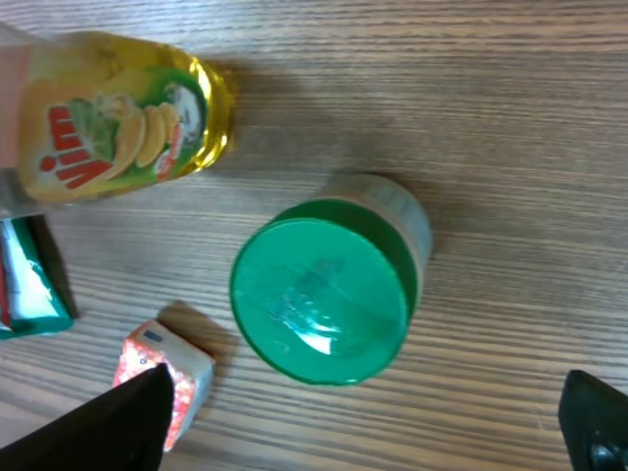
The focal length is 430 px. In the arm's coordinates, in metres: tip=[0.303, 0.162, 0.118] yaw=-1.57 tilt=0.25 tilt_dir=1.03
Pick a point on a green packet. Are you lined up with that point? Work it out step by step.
Green packet: pixel (39, 315)
Spot straight below the gripper: (396, 300)
Gap right in the picture ≈ -0.262 m
Gap up in the picture ≈ -0.081 m
Picture right, in the arm's axes = (cos(yaw), sin(yaw)) = (cos(-1.57), sin(-1.57)) = (0.001, -1.000)
Picture up, in the arm's axes = (-sin(yaw), cos(yaw)) = (1.000, 0.001)
Move = gap right × picture right + gap up × picture up = -0.262 × (0.001, -1.000) + (-0.081) × (1.000, 0.001) = (-0.081, 0.262) m
Goal = tip + move = (0.303, 0.162) + (-0.081, 0.262) = (0.222, 0.424) m
Length of the move = √((-0.081)² + 0.262²) = 0.274 m
Lined up (within 0.02 m)? 0.274 ≥ 0.02, so no
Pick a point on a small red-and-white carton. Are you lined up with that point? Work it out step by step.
Small red-and-white carton: pixel (153, 346)
Spot straight below the gripper: (396, 300)
Gap right in the picture ≈ -0.158 m
Gap up in the picture ≈ -0.080 m
Picture right, in the arm's axes = (cos(yaw), sin(yaw)) = (cos(-1.57), sin(-1.57)) = (0.001, -1.000)
Picture up, in the arm's axes = (-sin(yaw), cos(yaw)) = (1.000, 0.001)
Move = gap right × picture right + gap up × picture up = -0.158 × (0.001, -1.000) + (-0.080) × (1.000, 0.001) = (-0.080, 0.158) m
Goal = tip + move = (0.303, 0.162) + (-0.080, 0.158) = (0.223, 0.320) m
Length of the move = √((-0.080)² + 0.158²) = 0.177 m
Lined up (within 0.02 m)? 0.177 ≥ 0.02, so no
